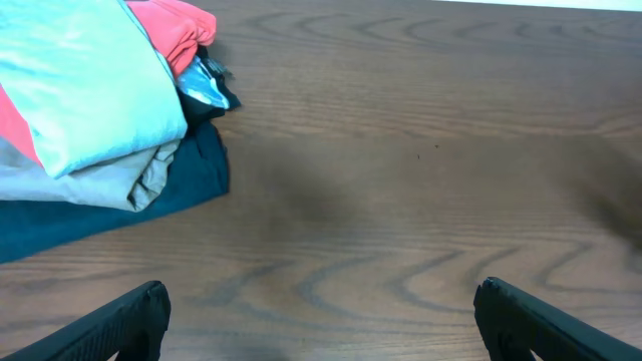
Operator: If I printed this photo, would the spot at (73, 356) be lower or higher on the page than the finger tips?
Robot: lower
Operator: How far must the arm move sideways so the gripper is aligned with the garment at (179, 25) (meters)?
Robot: 0.177 left
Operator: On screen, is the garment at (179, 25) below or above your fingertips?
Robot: above
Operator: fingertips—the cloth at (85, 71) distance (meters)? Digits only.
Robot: 0.349
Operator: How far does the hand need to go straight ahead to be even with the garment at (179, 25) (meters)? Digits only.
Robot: 0.368
